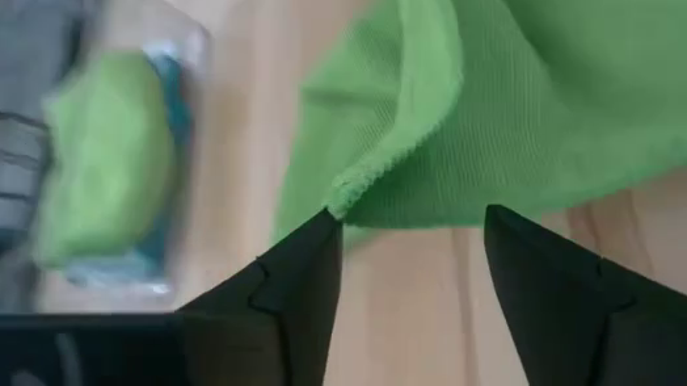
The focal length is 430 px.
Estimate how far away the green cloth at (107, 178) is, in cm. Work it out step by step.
Real size ≈ 14.7 cm
Opposite edges: (102, 255), (116, 52)
Size in the image = √((116 − 102)² + (255 − 52)²) = 203 px
Depth = focal length × real size / size in the image = 430 × 14.7 / 203 = 31.1 cm
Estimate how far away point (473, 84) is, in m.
0.154
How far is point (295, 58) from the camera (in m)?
0.276
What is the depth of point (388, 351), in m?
0.188
